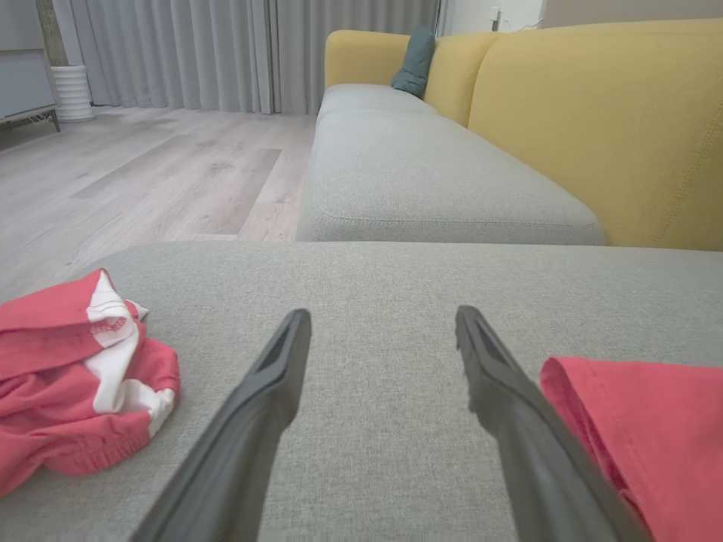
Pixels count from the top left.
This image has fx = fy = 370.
the point at (x=81, y=297) distance from viewpoint:
225 millimeters
the point at (x=438, y=511) depth (from camera):
175 millimeters
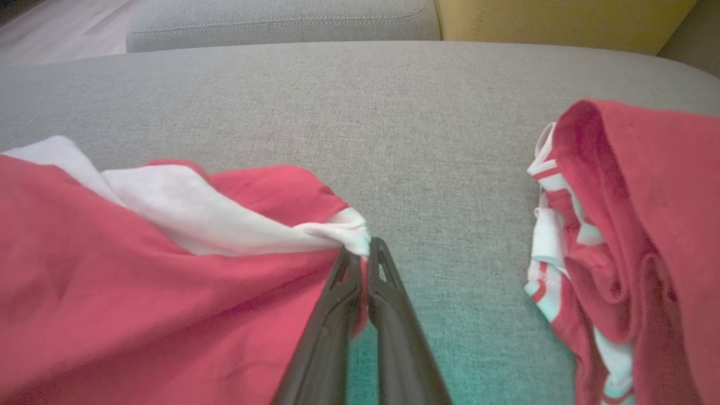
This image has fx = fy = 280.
the point at (x=345, y=281) distance from viewpoint:
83 millimeters
the point at (x=668, y=206) depth (from camera):
92 millimeters
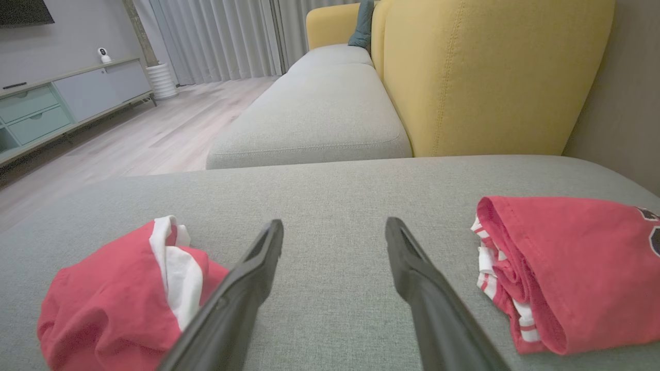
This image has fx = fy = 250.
the point at (x=346, y=341) distance from viewpoint:
211 millimeters
the point at (x=412, y=219) depth (from camera):
311 millimeters
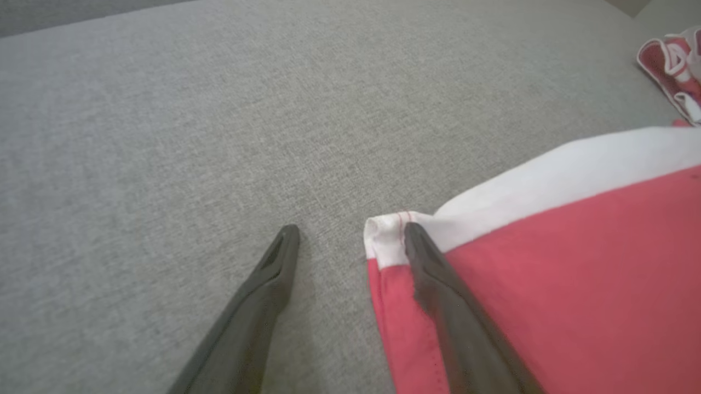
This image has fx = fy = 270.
the point at (x=560, y=87) distance from viewpoint:
194 millimeters
the point at (x=434, y=222) depth (from camera):
111 millimeters
